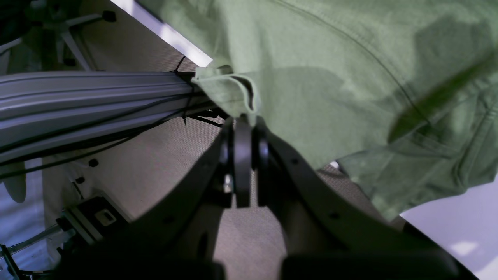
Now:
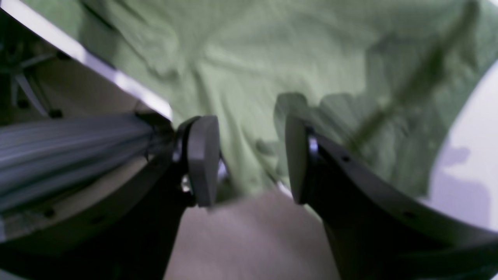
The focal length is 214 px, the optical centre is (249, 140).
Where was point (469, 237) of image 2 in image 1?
on the gripper
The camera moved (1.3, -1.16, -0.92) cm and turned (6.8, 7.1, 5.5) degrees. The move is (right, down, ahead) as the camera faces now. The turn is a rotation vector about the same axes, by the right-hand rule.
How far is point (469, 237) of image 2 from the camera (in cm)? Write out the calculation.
In image 1: it moves with the camera, so can't triangulate
Depth ≈ 4.7 cm
